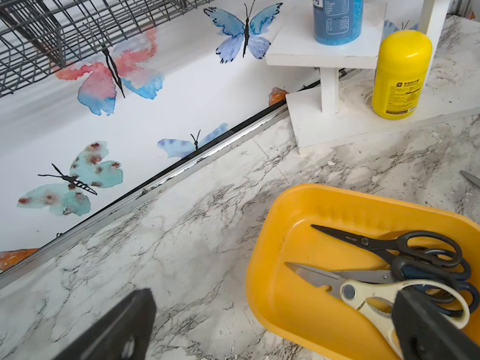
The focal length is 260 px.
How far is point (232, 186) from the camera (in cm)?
43.8
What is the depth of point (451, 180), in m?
0.38
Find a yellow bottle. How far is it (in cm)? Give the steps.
Location: (404, 54)
Opposite edges: (376, 69), (424, 79)
Apparent span = sqrt((424 - 376)^2 + (79 - 69)^2) = 49 px
True span: about 7.1 cm
Distance = focal length * true span / apparent span = 260 * 7.1 / 49 = 37.7 cm
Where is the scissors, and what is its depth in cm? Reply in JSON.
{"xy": [351, 290], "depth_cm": 30.3}
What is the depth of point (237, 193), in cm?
42.8
